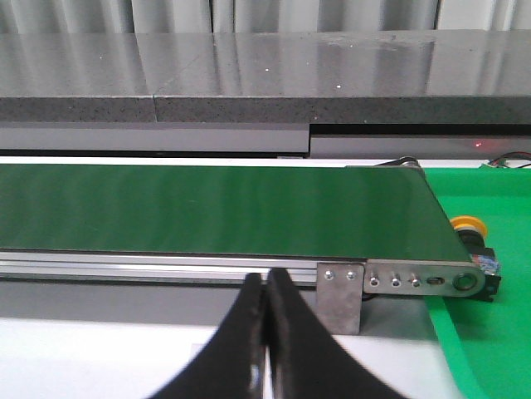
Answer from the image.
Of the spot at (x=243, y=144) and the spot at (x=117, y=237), the spot at (x=243, y=144) is lower.
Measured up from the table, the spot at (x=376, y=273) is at 0.062 metres.
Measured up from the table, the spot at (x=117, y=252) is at 0.069 metres.
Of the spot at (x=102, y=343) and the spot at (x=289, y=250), the spot at (x=102, y=343) is lower.
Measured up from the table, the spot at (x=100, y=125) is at 0.048 metres.
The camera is 0.255 metres above the table.
